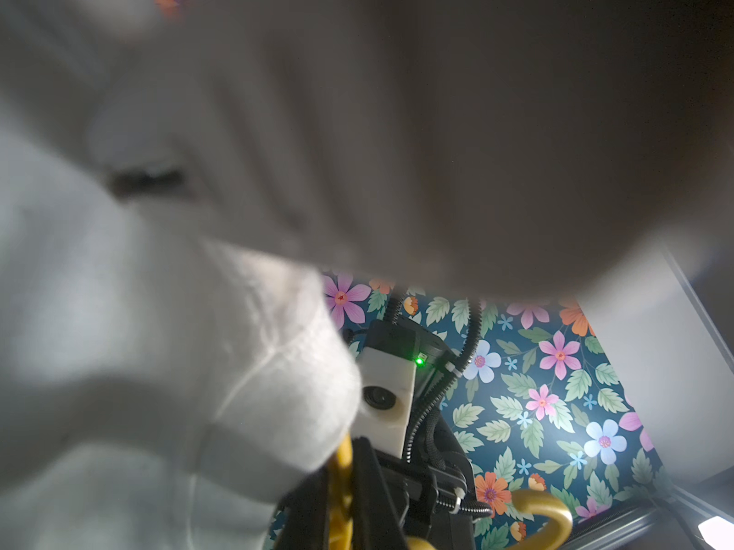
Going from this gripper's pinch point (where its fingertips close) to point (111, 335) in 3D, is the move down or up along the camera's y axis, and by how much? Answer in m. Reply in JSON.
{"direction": "up", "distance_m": 0.040}

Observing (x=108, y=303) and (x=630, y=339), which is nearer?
(x=108, y=303)

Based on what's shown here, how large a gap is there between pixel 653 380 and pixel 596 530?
319mm

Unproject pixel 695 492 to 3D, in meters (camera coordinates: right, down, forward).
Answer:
(0.646, 0.401, 0.650)

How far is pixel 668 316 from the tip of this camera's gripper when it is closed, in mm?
903

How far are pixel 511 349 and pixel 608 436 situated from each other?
270 millimetres

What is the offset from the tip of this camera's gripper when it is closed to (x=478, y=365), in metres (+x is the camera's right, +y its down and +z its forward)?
(0.249, 0.137, 0.603)

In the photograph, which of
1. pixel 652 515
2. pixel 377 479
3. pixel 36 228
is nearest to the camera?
pixel 36 228

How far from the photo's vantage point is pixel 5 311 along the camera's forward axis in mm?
52

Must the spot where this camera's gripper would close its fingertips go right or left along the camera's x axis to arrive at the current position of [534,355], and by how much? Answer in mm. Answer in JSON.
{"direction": "right", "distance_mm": 374}

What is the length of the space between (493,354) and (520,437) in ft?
0.577

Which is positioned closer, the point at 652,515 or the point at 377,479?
the point at 377,479

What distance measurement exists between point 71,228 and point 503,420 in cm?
79.2

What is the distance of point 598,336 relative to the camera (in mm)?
712

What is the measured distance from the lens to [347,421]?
0.275ft

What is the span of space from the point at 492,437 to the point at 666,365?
0.404 meters

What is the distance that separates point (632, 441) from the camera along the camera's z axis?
706mm

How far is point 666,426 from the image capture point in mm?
705

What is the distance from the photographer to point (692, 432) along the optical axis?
27.56 inches

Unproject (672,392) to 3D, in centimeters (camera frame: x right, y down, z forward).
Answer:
(65.5, 23.6, 70.7)

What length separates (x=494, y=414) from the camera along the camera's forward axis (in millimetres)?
693

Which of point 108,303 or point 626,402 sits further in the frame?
point 626,402

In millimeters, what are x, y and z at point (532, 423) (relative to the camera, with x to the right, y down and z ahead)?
(359, 304, 696)

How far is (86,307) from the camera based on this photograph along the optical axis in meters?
0.055

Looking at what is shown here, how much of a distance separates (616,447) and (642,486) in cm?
9.2

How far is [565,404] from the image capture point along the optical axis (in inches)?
27.61

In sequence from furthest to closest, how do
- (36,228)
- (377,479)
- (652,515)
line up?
1. (652,515)
2. (377,479)
3. (36,228)
